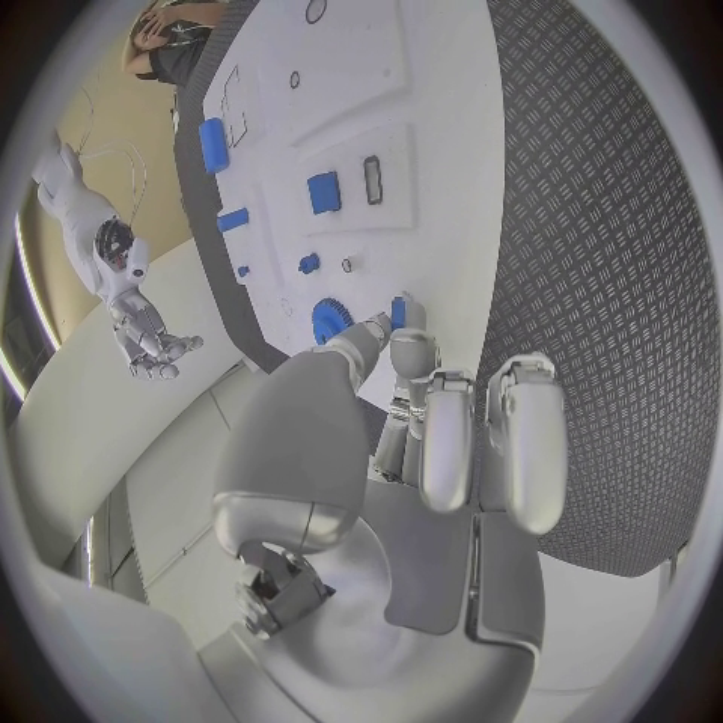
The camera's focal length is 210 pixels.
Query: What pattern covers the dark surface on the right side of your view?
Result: It has a repeating pattern of small groups of short parallel lines set in alternating directions, like tread plate.
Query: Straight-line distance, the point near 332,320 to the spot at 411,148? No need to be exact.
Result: Best guess: 13 cm.
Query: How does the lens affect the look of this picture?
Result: It gives a strongly curved, fisheye-like view with dark, rounded edges.
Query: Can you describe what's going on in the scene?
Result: Your metallic fingers are reaching over a white board, with a small blue piece at the fingertips. Several other blue pieces lie on the board, along with some dark-rimmed outlines. Another white robotic hand is off to the left, and part of a person is visible at the top left.
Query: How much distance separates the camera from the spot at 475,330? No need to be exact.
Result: 13 cm.
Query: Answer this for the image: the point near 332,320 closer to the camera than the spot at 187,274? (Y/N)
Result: Y
